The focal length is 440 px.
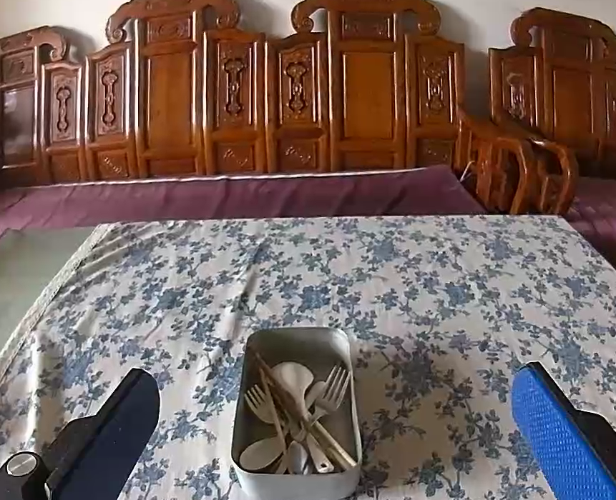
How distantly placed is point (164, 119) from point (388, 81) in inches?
31.94

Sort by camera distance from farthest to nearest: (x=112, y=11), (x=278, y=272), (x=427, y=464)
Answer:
(x=112, y=11), (x=278, y=272), (x=427, y=464)

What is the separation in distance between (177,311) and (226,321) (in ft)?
0.275

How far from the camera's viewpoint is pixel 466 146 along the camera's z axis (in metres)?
1.414

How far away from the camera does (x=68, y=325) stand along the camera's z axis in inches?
24.53

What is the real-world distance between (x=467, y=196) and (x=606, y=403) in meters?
0.919

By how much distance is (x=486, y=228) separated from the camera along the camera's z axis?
87.3 centimetres

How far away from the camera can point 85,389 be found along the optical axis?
1.658 ft

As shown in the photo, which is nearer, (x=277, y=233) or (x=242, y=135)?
(x=277, y=233)

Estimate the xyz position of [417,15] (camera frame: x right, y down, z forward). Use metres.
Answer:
(0.373, -0.825, 1.351)

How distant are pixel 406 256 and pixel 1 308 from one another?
75.4 cm

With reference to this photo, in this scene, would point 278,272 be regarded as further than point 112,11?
No

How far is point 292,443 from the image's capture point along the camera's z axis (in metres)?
0.434

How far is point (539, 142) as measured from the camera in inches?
41.39

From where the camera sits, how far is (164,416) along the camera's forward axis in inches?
18.73

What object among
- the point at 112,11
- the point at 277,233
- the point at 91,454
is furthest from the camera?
the point at 112,11

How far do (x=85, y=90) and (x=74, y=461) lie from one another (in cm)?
174.6

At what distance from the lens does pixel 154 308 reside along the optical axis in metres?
0.661

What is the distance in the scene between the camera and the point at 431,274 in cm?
72.5

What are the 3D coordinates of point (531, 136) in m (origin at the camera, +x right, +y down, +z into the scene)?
(0.667, -0.343, 1.165)

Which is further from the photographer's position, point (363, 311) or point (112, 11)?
point (112, 11)

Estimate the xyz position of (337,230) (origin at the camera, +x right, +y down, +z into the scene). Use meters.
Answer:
(0.058, -0.039, 0.874)

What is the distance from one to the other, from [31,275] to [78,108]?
1.012 m
